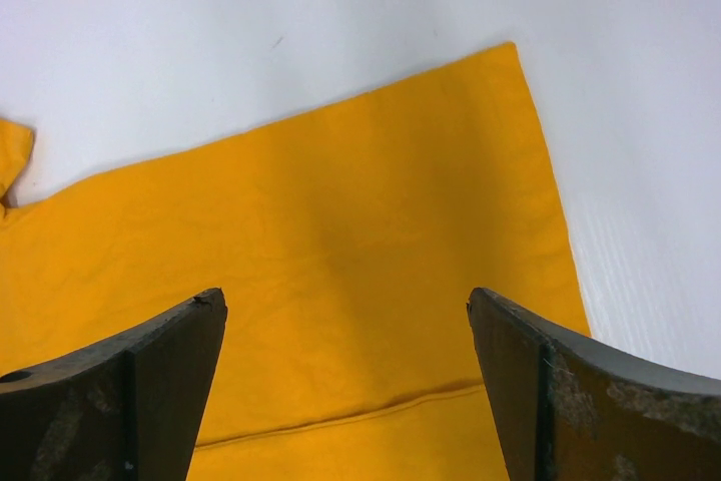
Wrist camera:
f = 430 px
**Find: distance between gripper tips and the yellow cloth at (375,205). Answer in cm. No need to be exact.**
15 cm

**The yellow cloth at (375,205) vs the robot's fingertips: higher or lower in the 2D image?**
higher

